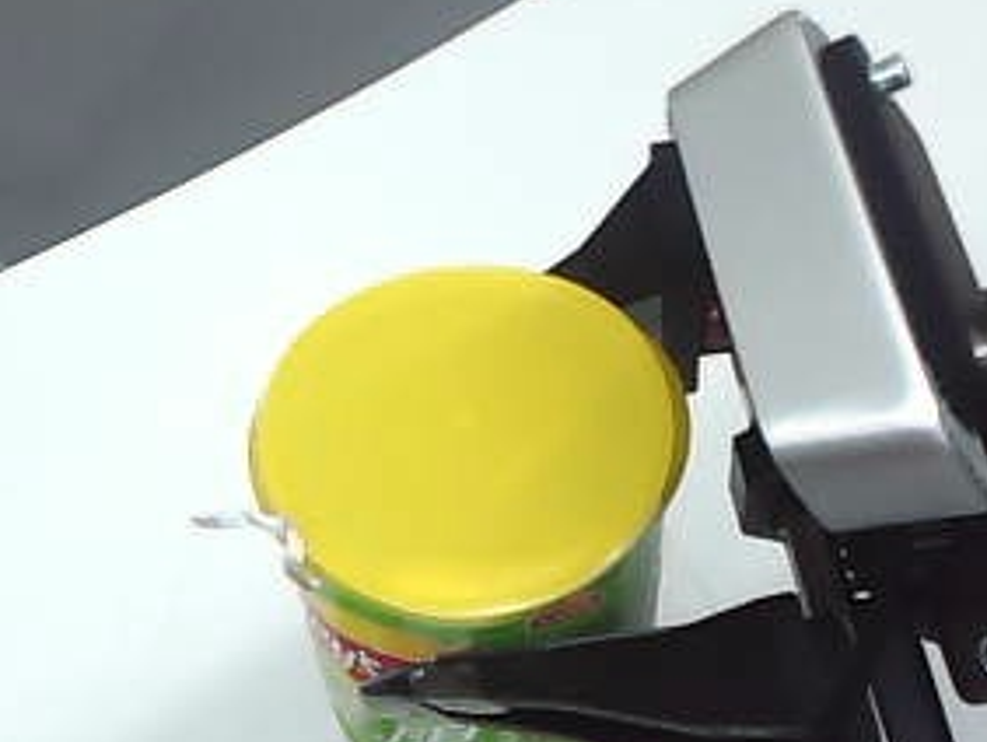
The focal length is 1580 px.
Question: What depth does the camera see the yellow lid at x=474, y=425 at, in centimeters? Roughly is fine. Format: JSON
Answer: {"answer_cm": 28}

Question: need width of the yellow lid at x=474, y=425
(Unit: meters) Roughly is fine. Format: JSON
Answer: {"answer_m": 0.07}

